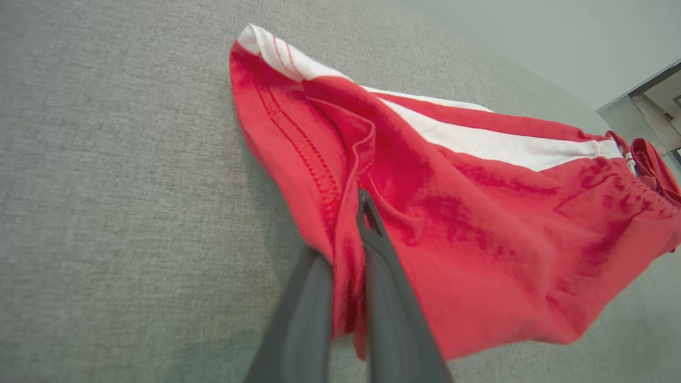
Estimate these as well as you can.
* **the spot at column 108, row 44 or the spot at column 596, row 335 in front:** The spot at column 108, row 44
* **proximity winner the spot at column 173, row 46 vs the spot at column 543, row 224:** The spot at column 173, row 46
* **the spot at column 108, row 137 vs the spot at column 505, row 357 nearer:** The spot at column 108, row 137
* **camera-to-spot at column 600, row 185 distance:** 21 centimeters
